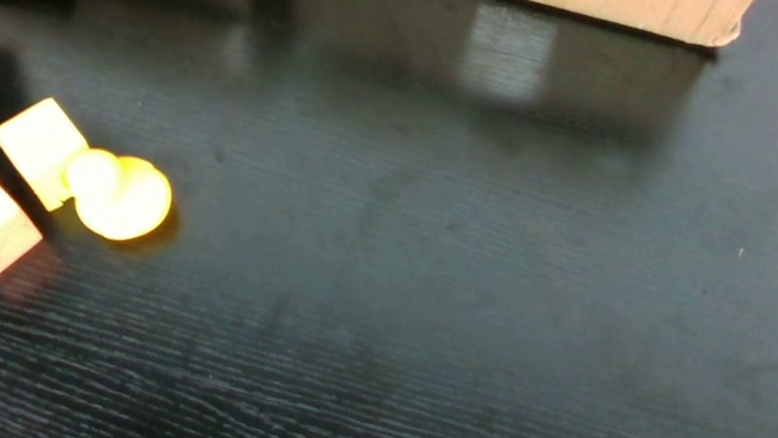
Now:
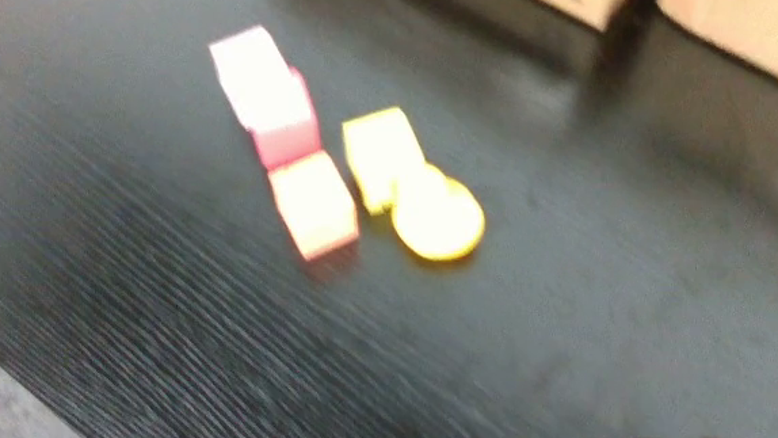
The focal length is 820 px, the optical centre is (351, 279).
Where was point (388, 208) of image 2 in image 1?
[70, 200]
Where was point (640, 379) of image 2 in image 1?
[360, 297]
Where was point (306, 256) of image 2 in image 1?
out of view
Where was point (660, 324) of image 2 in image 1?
[367, 239]
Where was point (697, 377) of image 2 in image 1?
[410, 279]
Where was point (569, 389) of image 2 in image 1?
[297, 328]
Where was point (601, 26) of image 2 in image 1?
out of view
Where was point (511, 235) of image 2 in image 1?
[206, 194]
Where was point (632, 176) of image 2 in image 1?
[308, 105]
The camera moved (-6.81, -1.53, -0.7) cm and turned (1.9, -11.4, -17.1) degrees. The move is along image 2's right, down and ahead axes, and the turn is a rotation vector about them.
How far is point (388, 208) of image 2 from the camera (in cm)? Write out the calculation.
In image 1: (70, 200)
Lens distortion: small
Corrected for the turn = (70, 200) rotated by (-1.9, 11.4, 17.1) degrees = (271, 178)
Parallax in x = 271 - 388 = -117 px
Pixels from centre = 271 - 351 = -80 px
Depth = (focal length * move right - pixels from centre * move ahead) / parallax = (820 * (-6.81) - (-80) * (-0.7)) / (-117) = (-5584.2 - 56) / (-117) = -5640.2 / (-117) = 48.2 cm
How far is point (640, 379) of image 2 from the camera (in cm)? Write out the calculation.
In image 1: (360, 297)
Lens distortion: small
Corrected for the turn = (360, 297) rotated by (-1.9, 11.4, 17.1) degrees = (513, 351)
Parallax in x = 513 - 640 = -127 px
Pixels from centre = 513 - 351 = 162 px
Depth = (focal length * move right - pixels from centre * move ahead) / parallax = (820 * (-6.81) - 162 * (-0.7)) / (-127) = (-5584.2 - (-113.4)) / (-127) = -5470.8 / (-127) = 43.1 cm
